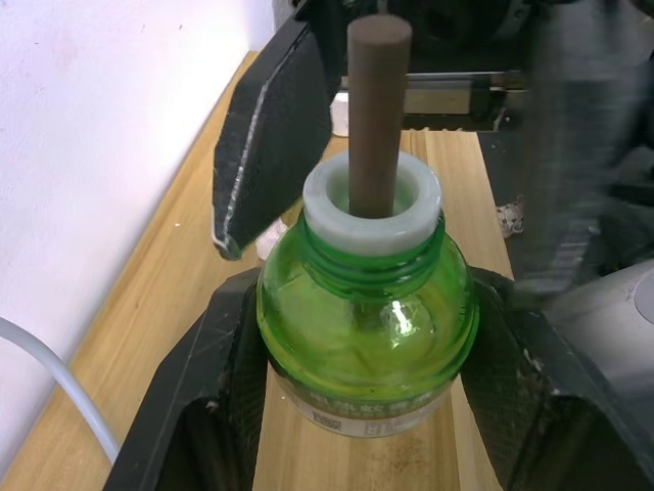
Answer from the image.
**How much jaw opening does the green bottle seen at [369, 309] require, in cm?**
3.9cm

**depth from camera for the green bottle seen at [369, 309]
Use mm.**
64mm

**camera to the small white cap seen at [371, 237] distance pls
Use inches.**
2.2in

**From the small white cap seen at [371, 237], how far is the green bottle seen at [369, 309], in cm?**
1.4cm

